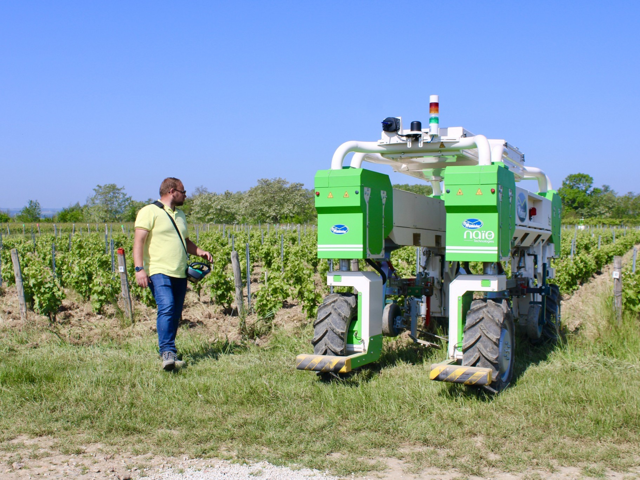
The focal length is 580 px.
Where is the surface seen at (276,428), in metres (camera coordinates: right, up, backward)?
(-0.29, -1.28, -3.94)

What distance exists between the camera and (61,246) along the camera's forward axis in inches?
800

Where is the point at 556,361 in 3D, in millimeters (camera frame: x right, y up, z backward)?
(2280, -1169, -5584)

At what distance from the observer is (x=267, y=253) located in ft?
51.4

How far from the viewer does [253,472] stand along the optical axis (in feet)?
10.7

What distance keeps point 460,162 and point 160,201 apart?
3079 mm

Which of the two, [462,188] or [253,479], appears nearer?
[253,479]

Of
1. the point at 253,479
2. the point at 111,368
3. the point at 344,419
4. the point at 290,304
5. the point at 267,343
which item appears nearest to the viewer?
the point at 253,479

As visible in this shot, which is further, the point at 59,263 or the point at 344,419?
the point at 59,263

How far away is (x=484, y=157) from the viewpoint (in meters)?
4.75

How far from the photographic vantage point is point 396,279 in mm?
5917

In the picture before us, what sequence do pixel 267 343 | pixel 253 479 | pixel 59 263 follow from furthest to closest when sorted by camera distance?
pixel 59 263
pixel 267 343
pixel 253 479

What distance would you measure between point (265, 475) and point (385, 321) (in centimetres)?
261

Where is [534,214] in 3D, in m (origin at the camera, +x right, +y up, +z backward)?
(2.33, 0.28, -6.30)

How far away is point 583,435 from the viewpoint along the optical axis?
12.3ft

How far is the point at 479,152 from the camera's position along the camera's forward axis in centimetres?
480

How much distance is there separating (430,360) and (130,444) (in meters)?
3.02

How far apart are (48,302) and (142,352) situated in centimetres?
320

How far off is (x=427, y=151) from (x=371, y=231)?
986 mm

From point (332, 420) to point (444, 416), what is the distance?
0.80 meters

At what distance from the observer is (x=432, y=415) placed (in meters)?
4.13

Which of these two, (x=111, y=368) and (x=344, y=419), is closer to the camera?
(x=344, y=419)

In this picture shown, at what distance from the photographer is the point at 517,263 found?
22.1 feet
